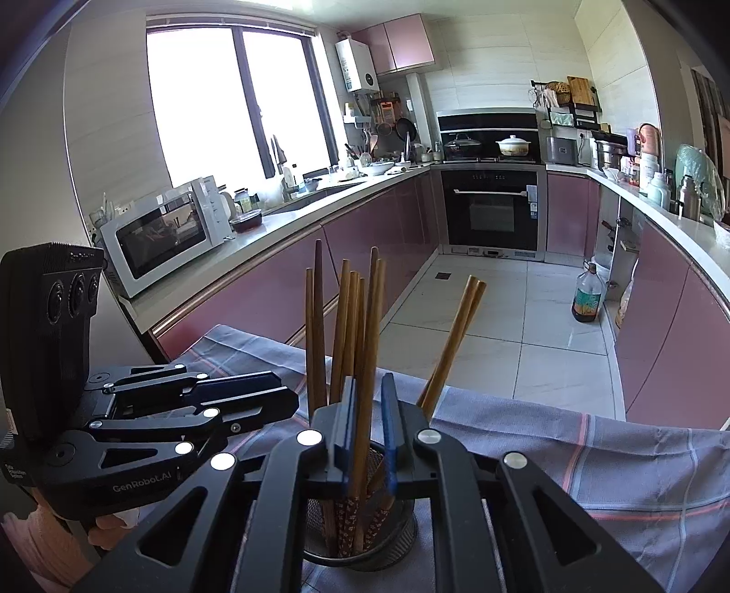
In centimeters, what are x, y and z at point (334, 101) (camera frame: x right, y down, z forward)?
(-25.0, -168.8, 172.6)

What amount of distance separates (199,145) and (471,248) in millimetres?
2082

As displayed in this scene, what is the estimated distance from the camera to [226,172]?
49.92 inches

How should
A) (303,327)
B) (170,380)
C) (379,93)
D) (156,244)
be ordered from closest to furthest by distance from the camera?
(170,380), (156,244), (303,327), (379,93)

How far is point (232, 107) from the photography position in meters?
1.162

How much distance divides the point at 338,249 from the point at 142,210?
77.0 centimetres

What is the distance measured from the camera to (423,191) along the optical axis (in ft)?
6.204

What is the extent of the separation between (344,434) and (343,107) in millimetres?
2392

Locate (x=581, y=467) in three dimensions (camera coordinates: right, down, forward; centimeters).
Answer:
(19.8, 13.9, 17.2)

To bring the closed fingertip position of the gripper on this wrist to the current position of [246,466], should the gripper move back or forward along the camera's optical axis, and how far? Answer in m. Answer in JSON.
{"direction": "back", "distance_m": 0.063}

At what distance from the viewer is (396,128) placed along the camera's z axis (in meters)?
2.149

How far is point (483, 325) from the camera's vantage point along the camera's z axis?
1465 mm

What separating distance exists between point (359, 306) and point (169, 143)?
1.476m

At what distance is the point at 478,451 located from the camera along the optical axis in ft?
0.735

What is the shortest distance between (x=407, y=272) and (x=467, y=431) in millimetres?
1610

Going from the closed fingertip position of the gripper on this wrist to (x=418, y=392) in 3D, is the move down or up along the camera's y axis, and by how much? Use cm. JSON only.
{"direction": "down", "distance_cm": 4.8}

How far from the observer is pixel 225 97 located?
3.592 ft

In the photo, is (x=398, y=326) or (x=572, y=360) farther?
(x=398, y=326)

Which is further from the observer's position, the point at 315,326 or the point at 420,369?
the point at 420,369

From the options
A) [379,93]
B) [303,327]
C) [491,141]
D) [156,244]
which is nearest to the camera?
[156,244]

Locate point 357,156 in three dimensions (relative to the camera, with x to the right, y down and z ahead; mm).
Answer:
(-73, -1238, 1919)

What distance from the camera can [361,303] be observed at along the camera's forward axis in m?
0.162

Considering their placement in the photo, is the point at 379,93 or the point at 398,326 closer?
the point at 398,326

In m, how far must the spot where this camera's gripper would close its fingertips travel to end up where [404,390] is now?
0.189

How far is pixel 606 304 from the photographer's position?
1164mm

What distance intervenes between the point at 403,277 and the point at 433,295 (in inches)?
9.90

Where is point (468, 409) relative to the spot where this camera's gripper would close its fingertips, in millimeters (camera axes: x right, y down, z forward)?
(104, 59, 136)
